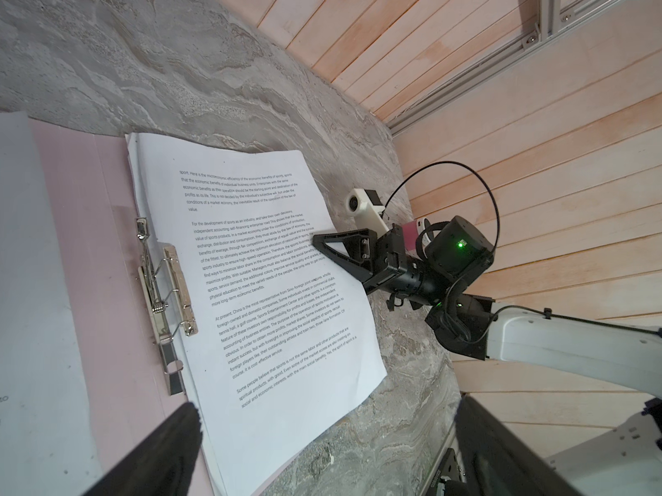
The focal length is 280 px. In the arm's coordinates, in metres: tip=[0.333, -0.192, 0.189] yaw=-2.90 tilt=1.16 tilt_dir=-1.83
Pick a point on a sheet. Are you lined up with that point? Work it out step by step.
Sheet: pixel (284, 362)
Where the gripper would land if lowered vertically: (142, 412)
Gap right in the picture ≈ 0.125 m
Gap up in the picture ≈ 0.041 m
Picture right, in the arm's axes = (cos(yaw), sin(yaw)) = (cos(-2.90), sin(-2.90)) = (-0.971, -0.239)
Picture up, in the arm's axes = (-sin(yaw), cos(yaw)) = (0.239, -0.971)
Move = gap right · picture right + gap up · picture up = 0.125 · (-0.971, -0.239) + 0.041 · (0.239, -0.971) = (-0.112, -0.070) m
Target = tip + move = (0.333, -0.192) + (-0.112, -0.070) = (0.221, -0.262) m
Length of the move = √((-0.112)² + (-0.070)²) = 0.132 m
Lined up (within 0.02 m)? 0.132 ≥ 0.02, so no
